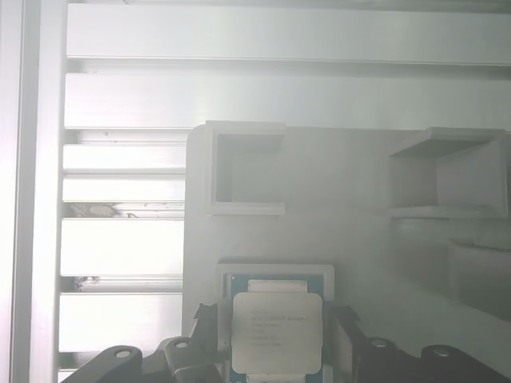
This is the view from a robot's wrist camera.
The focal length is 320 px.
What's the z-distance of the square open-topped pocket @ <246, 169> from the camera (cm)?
16.8 cm from the camera.
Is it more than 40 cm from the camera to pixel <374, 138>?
nope
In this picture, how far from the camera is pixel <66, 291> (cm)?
The depth is 16.9 cm.
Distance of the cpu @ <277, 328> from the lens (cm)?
Roughly 14.8 cm.
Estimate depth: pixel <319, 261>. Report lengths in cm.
Maybe 16.6 cm.
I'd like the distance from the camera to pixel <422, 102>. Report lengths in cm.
It's 17.8 cm away.
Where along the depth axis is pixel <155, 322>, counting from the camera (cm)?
It's 16.8 cm away.
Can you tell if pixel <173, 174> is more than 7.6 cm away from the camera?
yep
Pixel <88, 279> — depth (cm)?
17.0 cm or so.
